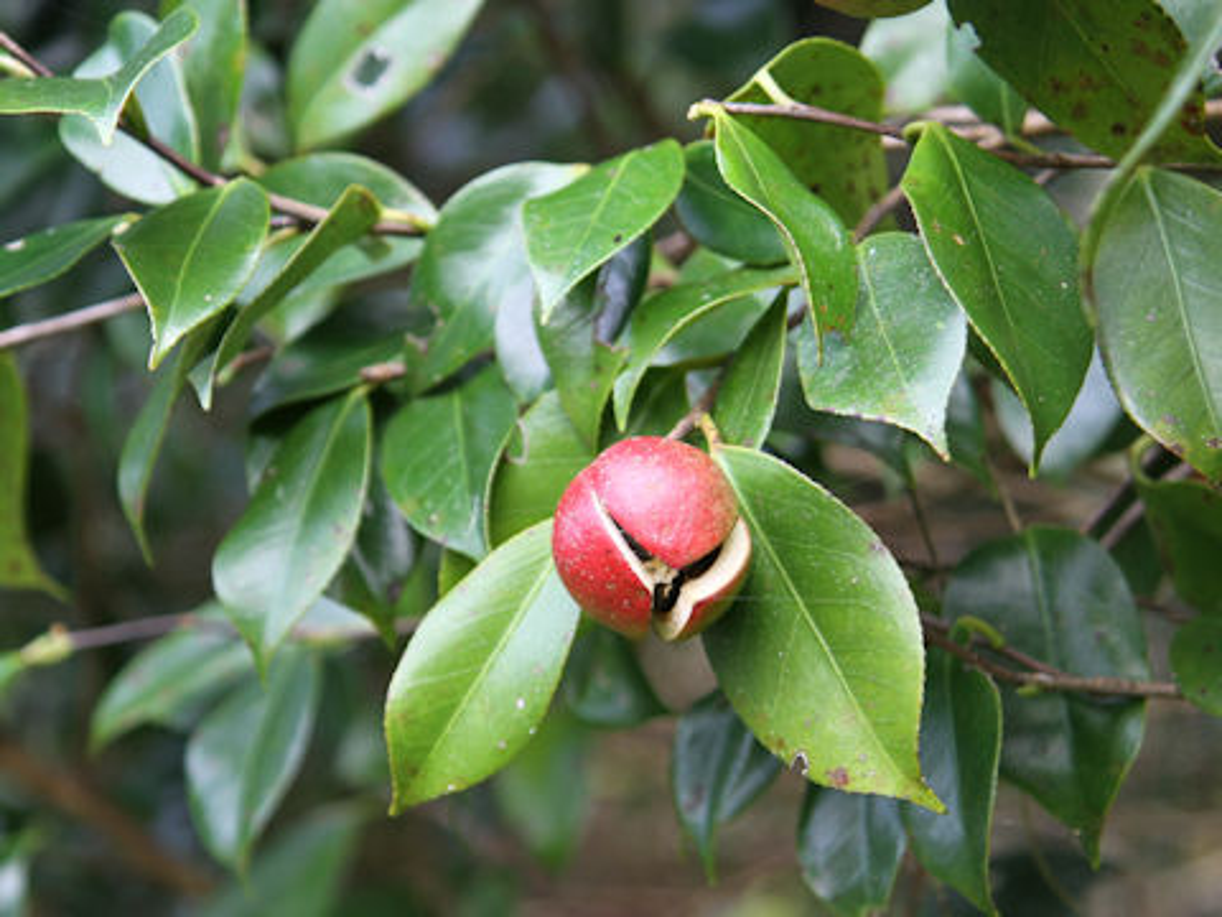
- 80 mm wide hole, the camellia fruit @ 653,538 pass or not
= Yes
- How wide is the green leaf @ 821,638 from the gripper's point of view? Give it in millimeters.
= 40
- Checking: how far is the green leaf @ 821,638 from my camera right now? Give it in millimeters.
= 358
- Now determine: the twig @ 1045,671 or the camellia fruit @ 653,538, which is farther from the camera?
= twig
